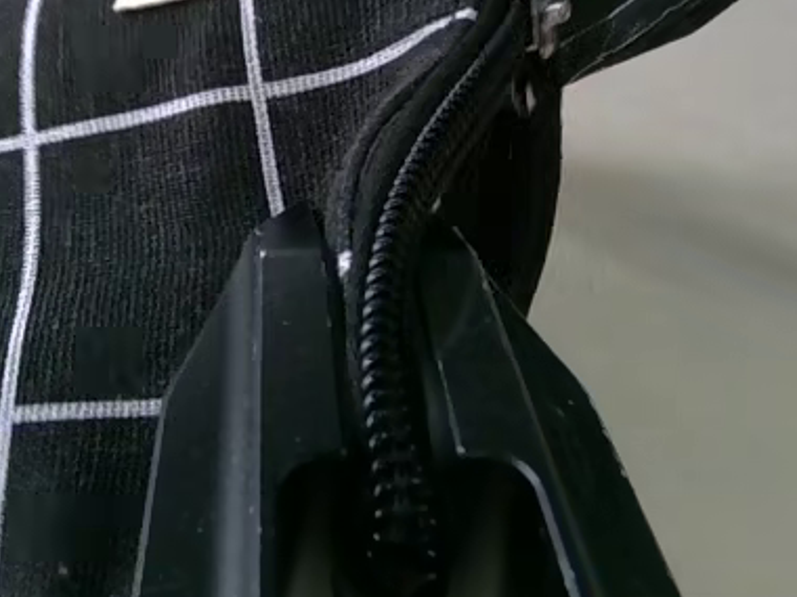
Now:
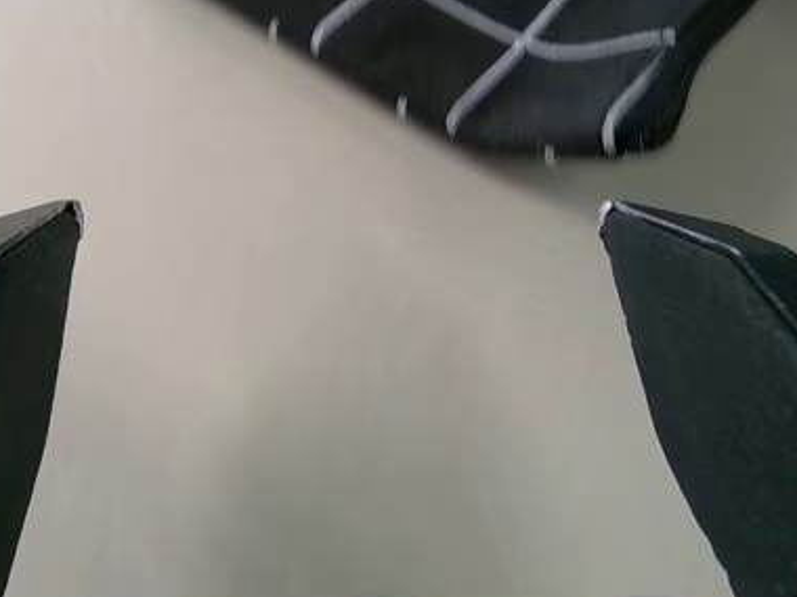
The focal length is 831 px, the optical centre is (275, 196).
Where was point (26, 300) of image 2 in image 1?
on the gripper
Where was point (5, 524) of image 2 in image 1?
on the gripper
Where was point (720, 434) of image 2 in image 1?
on the gripper
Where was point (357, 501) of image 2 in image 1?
out of view
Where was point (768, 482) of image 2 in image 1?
on the gripper
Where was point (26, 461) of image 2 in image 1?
on the gripper
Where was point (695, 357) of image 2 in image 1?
on the gripper
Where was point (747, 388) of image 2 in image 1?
on the gripper
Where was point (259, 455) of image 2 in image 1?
out of view
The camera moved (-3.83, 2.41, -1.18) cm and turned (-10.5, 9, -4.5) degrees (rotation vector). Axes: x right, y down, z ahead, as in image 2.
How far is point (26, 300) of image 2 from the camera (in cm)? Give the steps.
Same point in image 1: it moves with the camera, so can't triangulate
Depth by eye ≈ 8.2 cm
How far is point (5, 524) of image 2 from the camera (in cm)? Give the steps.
Same point in image 1: it moves with the camera, so can't triangulate
Depth by eye ≈ 7.4 cm
